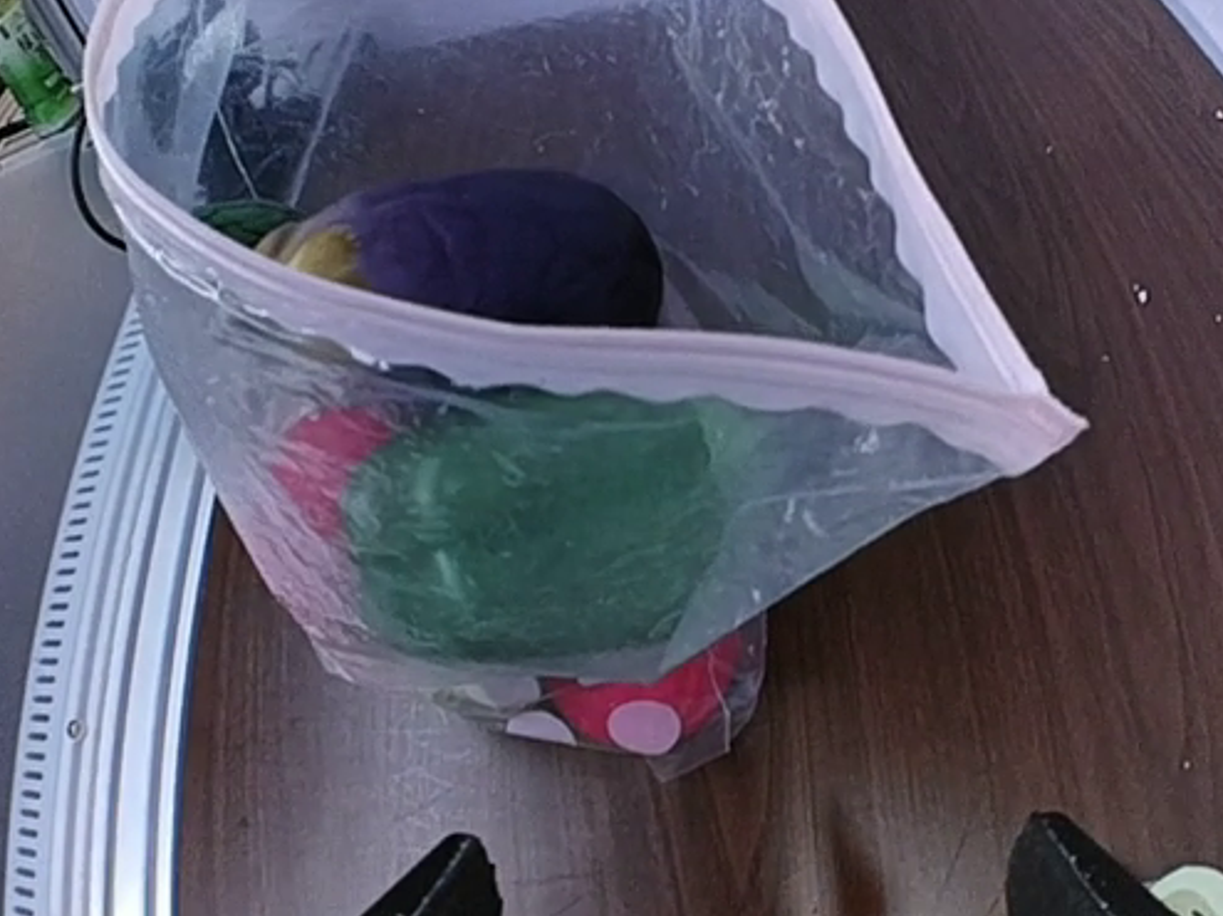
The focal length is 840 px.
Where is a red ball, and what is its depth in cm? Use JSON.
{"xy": [632, 716], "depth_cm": 27.7}
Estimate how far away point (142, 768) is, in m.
0.321
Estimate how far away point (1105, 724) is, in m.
0.316
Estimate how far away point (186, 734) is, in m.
0.332
